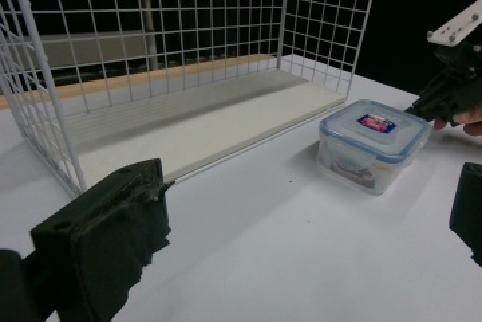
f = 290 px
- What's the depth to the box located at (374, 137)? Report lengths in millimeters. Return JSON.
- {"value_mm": 289}
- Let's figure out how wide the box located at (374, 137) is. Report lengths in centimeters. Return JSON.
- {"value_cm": 9.4}
